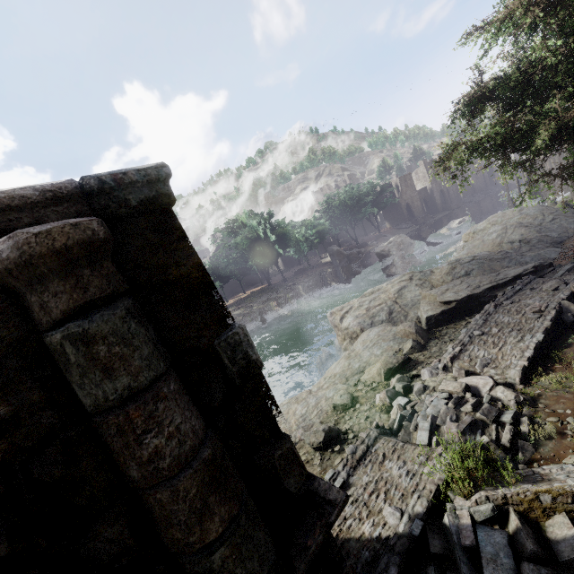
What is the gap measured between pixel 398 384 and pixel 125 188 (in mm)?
8760

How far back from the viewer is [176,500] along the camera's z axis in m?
2.03

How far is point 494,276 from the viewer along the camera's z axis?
43.7ft

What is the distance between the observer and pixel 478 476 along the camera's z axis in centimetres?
490

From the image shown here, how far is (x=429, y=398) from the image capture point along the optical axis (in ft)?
23.5

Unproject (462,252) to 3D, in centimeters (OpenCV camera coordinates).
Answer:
(1237, -244, 2025)

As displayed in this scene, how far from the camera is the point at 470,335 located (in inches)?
358

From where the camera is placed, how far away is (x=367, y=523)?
4.96m

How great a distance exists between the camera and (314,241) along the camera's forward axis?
5381 centimetres

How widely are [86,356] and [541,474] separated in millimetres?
6488

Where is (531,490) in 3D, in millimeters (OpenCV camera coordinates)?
(3483, 2895, 4090)

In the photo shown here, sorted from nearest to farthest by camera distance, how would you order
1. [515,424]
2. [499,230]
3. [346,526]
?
[346,526], [515,424], [499,230]

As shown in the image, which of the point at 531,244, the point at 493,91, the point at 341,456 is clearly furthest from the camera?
the point at 531,244

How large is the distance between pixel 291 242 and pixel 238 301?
12.4 meters

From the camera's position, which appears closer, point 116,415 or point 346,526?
point 116,415

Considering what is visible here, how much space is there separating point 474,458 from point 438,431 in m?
1.27

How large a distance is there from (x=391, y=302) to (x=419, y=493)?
12.2m

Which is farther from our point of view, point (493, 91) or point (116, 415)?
point (493, 91)

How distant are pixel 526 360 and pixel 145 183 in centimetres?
910

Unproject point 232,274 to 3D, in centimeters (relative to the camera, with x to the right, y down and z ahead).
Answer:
(-904, -202, 4781)

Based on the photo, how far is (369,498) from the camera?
5.38 metres

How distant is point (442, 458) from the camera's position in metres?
5.34

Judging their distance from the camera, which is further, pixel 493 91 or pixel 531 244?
pixel 531 244
